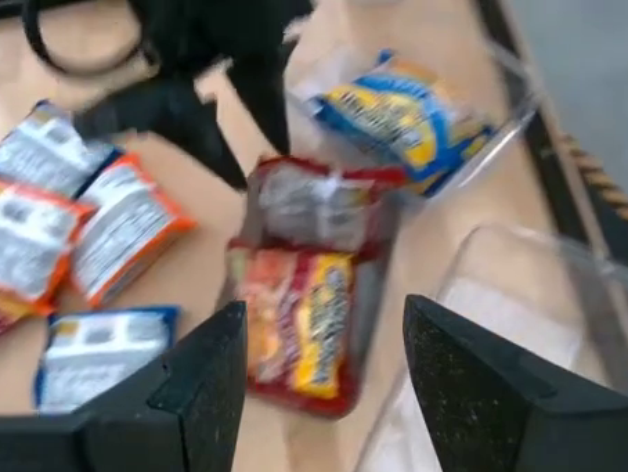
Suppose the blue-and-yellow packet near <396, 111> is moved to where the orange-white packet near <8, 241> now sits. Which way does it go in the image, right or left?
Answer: Left
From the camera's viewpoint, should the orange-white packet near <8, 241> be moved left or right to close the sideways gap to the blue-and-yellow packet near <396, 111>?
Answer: Right
